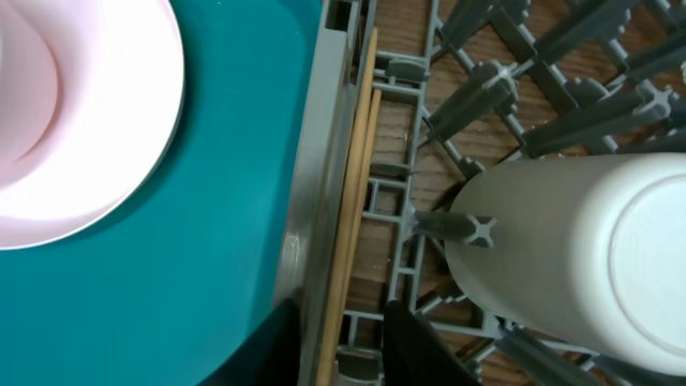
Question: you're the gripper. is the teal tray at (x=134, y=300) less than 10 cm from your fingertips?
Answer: No

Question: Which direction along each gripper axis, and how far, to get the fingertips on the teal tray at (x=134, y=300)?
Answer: Left 11.8 cm, down 6.7 cm and forward 8.1 cm

